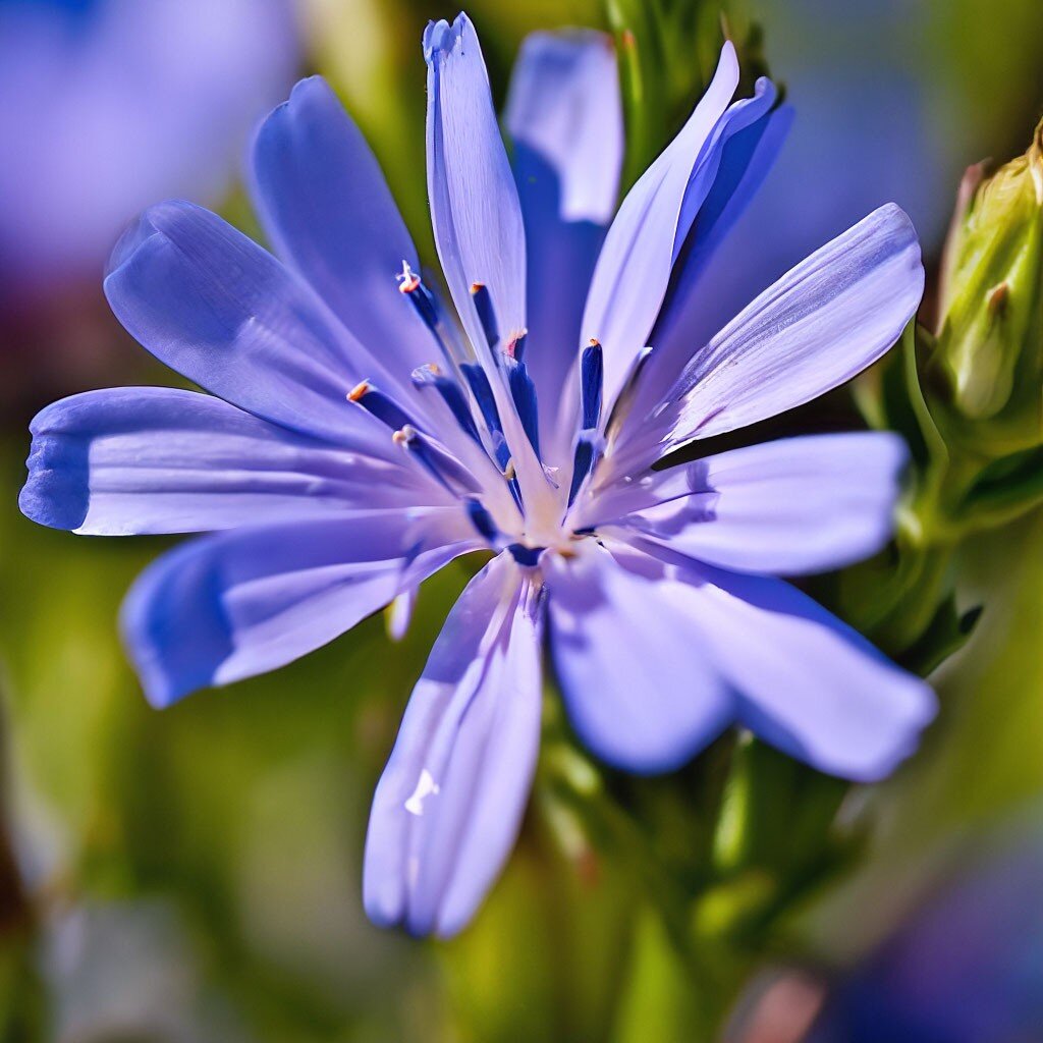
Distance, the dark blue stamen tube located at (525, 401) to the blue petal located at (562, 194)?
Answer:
approximately 0.4 inches
